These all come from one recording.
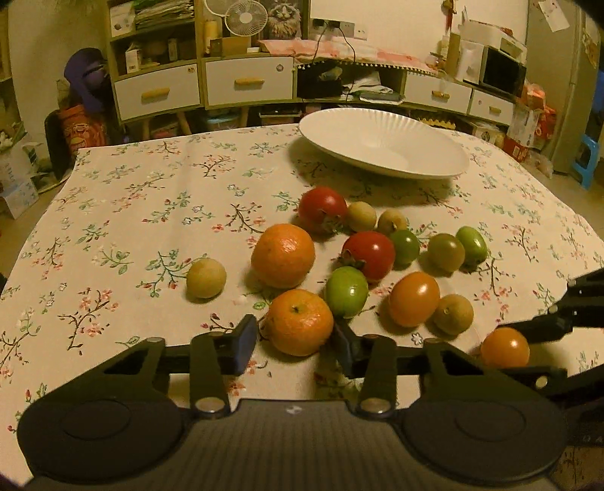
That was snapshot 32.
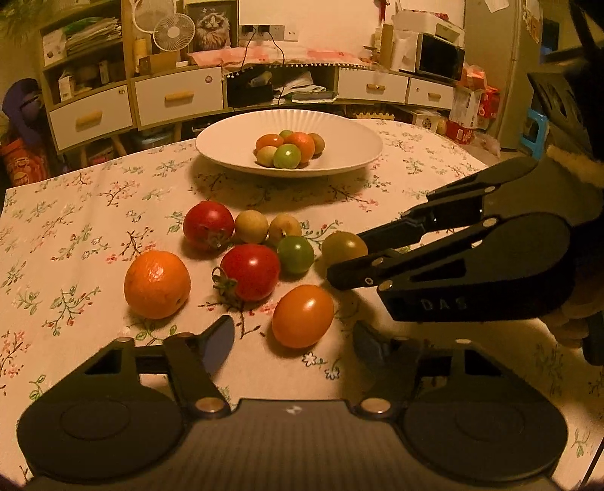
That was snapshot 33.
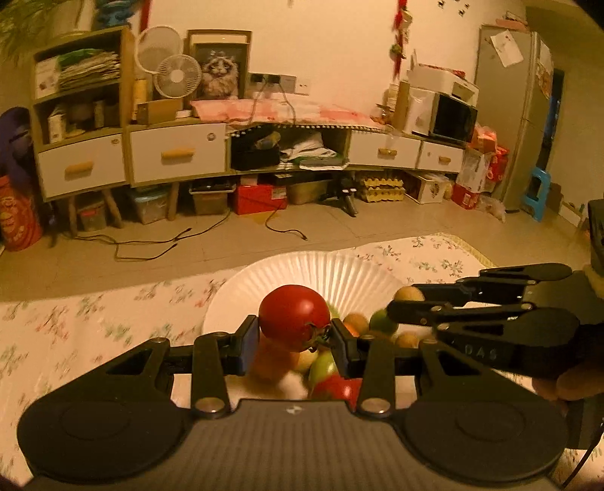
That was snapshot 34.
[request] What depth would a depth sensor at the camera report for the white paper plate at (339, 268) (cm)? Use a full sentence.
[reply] Seen from the camera, the white paper plate at (339, 268) lies at a depth of 30.5 centimeters.
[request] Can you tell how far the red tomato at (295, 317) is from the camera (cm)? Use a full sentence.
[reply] The photo places the red tomato at (295, 317) at a depth of 13.9 centimeters.
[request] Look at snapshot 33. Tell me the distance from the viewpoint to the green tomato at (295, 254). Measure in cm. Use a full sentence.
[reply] From where the picture was taken, the green tomato at (295, 254) is about 18.4 centimeters away.
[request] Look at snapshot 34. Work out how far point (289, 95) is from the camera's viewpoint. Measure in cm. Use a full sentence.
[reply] Relative to the camera, point (289, 95) sits at a depth of 117.1 centimeters.
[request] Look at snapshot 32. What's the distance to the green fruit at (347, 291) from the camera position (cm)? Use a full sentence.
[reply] The estimated depth of the green fruit at (347, 291) from the camera is 16.0 centimeters.
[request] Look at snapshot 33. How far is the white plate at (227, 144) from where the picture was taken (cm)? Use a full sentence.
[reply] In camera coordinates, the white plate at (227, 144) has a depth of 30.8 centimeters.
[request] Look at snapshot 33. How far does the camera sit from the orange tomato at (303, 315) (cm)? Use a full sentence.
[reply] Looking through the camera, the orange tomato at (303, 315) is about 14.4 centimeters away.
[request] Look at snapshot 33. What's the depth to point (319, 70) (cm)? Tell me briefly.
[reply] The z-distance from the camera to point (319, 70) is 115.4 centimeters.
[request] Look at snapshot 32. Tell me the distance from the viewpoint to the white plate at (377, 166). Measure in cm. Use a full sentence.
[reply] The photo places the white plate at (377, 166) at a depth of 23.3 centimeters.
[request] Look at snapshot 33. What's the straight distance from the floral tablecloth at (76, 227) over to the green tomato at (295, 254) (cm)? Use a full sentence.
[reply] Going straight from the floral tablecloth at (76, 227) to the green tomato at (295, 254) covers 23.3 centimeters.
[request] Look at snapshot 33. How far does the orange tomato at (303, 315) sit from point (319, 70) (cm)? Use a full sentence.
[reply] Point (319, 70) and the orange tomato at (303, 315) sit about 139.3 centimeters from each other.
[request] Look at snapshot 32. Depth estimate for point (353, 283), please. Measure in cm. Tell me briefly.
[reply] The camera is separated from point (353, 283) by 16.2 centimeters.
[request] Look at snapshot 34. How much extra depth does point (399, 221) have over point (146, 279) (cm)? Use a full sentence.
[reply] From the viewpoint, point (399, 221) is farther than point (146, 279) by approximately 50.9 centimeters.
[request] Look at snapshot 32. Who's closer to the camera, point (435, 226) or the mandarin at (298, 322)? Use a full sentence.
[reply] Of point (435, 226) and the mandarin at (298, 322), the lower depth value goes to the mandarin at (298, 322).
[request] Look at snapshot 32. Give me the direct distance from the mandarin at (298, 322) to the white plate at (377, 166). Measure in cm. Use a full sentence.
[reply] As the crow flies, the mandarin at (298, 322) to the white plate at (377, 166) is 16.4 centimeters.
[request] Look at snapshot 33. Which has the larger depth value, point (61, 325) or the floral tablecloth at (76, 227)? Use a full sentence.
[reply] Depth comparison of point (61, 325) and the floral tablecloth at (76, 227): the farther is the floral tablecloth at (76, 227).
